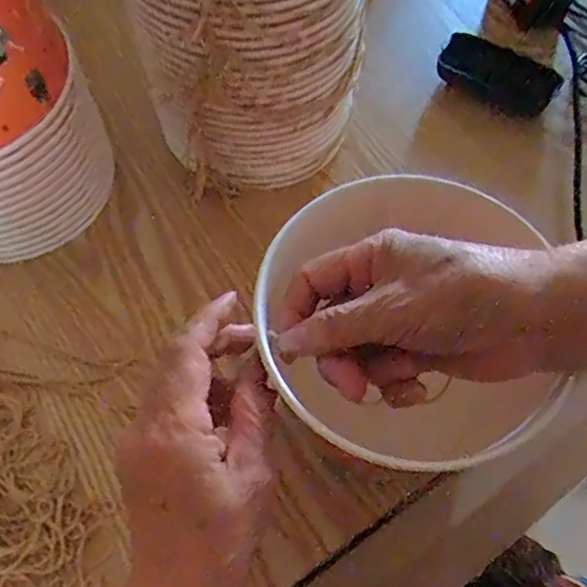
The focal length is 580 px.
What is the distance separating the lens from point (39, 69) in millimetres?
377

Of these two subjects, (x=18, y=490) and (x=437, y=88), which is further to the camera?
(x=437, y=88)

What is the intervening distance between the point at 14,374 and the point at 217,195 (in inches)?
7.91

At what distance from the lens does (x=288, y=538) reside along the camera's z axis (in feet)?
1.19

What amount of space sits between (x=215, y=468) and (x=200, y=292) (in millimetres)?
216

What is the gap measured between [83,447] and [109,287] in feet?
0.40

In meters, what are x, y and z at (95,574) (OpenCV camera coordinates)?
(-0.121, 0.172, 0.353)

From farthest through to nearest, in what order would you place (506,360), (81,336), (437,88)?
1. (437,88)
2. (81,336)
3. (506,360)

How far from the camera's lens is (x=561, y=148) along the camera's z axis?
0.50 m

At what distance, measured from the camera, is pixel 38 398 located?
0.41m

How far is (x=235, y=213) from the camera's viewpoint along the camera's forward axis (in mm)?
477

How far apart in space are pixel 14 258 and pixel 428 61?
407 millimetres

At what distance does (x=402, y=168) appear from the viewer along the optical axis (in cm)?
50.6

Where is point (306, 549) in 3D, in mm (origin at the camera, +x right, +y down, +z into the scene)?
(9, 163, 360)

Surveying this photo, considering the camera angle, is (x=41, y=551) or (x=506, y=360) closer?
(x=506, y=360)

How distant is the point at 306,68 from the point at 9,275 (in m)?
0.27

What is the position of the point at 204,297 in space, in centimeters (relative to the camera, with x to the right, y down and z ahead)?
(-6.8, 0.4, 44.6)

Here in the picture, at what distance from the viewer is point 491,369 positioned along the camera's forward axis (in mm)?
266

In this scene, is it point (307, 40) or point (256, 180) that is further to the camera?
point (256, 180)

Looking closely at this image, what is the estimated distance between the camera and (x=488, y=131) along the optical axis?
1.736ft

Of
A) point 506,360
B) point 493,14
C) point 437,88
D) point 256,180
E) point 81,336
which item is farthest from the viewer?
point 493,14

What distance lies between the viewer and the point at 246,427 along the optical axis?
0.27m

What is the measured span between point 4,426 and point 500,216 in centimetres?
34.3
